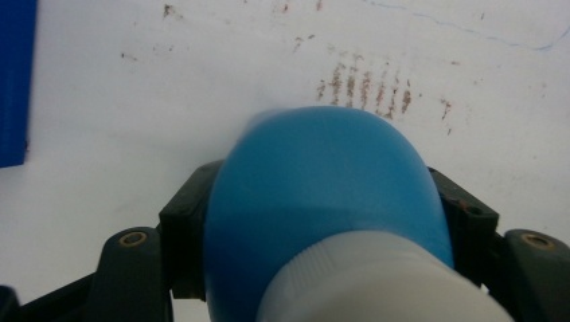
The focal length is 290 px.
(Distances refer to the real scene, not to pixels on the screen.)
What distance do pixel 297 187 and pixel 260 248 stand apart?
0.055ft

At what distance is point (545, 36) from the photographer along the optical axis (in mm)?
226

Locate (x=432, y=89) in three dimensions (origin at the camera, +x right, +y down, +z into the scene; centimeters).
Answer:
(11.2, -5.5, 22.2)

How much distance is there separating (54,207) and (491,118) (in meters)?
0.34

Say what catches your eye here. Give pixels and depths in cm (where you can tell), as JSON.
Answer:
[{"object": "white mat", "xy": [136, 81], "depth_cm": 19.8}, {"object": "blue bottle", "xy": [323, 181], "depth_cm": 7.1}, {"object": "white cap", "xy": [377, 282]}]

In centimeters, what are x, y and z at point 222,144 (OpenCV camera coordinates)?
(-4.5, -1.2, 21.1)

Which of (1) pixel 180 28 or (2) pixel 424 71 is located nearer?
(1) pixel 180 28

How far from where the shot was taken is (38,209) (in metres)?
0.20

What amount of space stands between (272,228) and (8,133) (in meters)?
0.20

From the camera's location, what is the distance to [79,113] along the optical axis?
197 mm

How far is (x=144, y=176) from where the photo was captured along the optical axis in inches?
8.20

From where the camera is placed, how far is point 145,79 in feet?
0.65

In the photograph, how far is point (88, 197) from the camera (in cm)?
20.6

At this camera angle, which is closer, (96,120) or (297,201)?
(297,201)

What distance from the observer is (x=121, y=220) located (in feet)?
0.69

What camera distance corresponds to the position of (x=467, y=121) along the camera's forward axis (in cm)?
22.9

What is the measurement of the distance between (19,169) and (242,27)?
0.18 m

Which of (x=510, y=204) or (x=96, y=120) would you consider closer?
(x=96, y=120)
